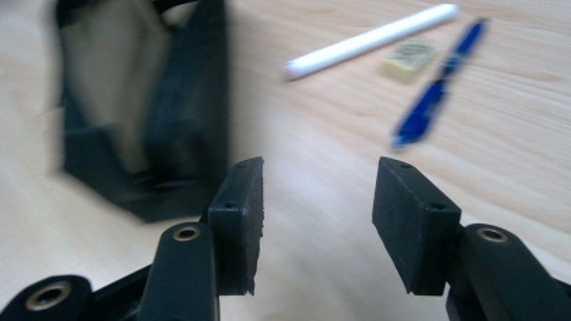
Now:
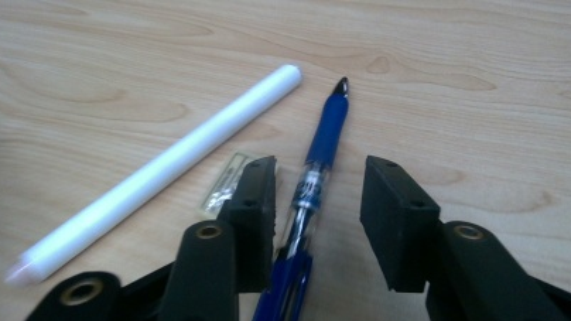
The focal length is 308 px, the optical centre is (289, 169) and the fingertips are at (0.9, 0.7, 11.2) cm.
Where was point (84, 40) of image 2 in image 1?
out of view
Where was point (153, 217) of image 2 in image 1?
[352, 67]
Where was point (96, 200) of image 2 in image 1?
[323, 48]
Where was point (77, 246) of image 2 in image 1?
[315, 66]
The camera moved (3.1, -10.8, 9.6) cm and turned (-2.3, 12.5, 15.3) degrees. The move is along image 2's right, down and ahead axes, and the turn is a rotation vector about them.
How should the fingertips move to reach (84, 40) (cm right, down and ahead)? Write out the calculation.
In image 1: out of view, so can't triangulate
Depth by eye ≈ 19.7 cm
Right of the camera ≈ -13.3 cm
Down from the camera ≈ -8.3 cm
Offset = (right, down, depth) − fingertips = (-13.3, -8.3, 19.7) − (0.9, 0.7, 11.2) = (-14.2, -9.0, 8.5) cm
Would the fingertips close on that exact spot? no
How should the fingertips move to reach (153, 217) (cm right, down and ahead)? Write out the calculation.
In image 1: (352, 67)
Lens distortion: small
Corrected for the turn = (352, 67) rotated by (2.3, -12.5, -15.3) degrees = (254, 50)
Disparity in y = 50 − 217 = -167 px
Pixels from centre = 50 − 169 = -119 px
Depth = (focal length × move down − pixels from centre × move ahead) / disparity = (308 × (-10.8) − (-119) × 9.6) / (-167) = (-3326.4 − (-1142.4)) / (-167) = -2184 / (-167) = 13.1 cm
Right of the camera = (x − centre x) × depth / focal length = (153 − 289) × 13.1 / 308 = -5.8 cm
Down from the camera = (y − centre y) × depth / focal length = (217 − 169) × 13.1 / 308 = 2.0 cm
Offset = (right, down, depth) − fingertips = (-5.8, 2.0, 13.1) − (0.9, 0.7, 11.2) = (-6.7, 1.3, 1.9) cm
Would the fingertips close on that exact spot? no
